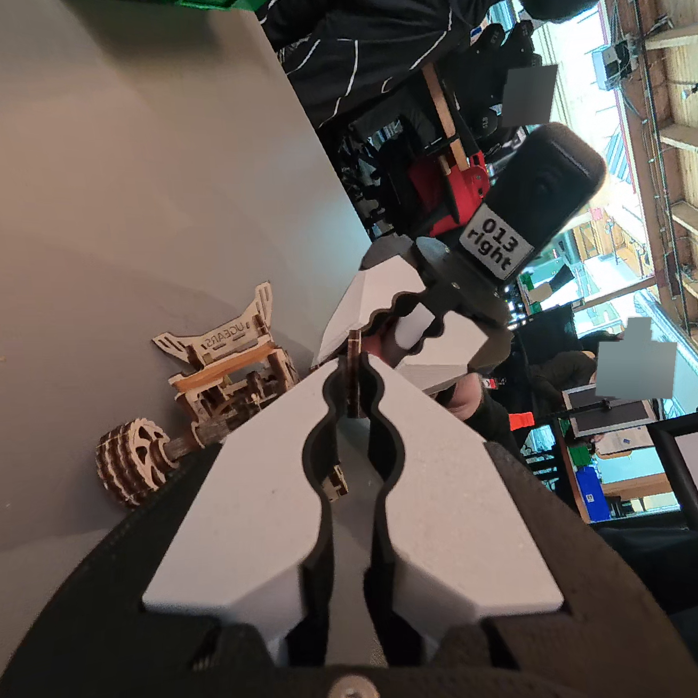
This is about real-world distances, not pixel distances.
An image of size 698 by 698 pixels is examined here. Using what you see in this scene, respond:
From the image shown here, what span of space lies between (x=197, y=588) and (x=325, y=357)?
110 millimetres

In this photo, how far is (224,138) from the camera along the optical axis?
32.3 centimetres

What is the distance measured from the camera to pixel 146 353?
191 millimetres

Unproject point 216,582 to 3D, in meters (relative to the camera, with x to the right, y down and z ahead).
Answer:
(-0.021, 0.037, 0.062)

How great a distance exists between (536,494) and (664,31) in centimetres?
710.0

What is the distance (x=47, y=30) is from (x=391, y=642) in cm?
37.3

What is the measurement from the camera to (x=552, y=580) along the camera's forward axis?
6.2cm

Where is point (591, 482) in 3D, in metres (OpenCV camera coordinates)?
(1.362, 0.767, 2.306)

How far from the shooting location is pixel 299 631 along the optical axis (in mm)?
194

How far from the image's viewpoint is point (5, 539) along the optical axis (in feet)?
0.39

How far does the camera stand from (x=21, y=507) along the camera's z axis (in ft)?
0.42

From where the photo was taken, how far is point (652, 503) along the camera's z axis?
3.28 m

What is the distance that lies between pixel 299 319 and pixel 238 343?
0.13 m

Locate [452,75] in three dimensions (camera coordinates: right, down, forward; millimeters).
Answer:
(330, -844, 1495)

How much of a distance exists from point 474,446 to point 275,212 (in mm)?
299

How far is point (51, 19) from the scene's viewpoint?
0.729 feet

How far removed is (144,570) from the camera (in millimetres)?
64
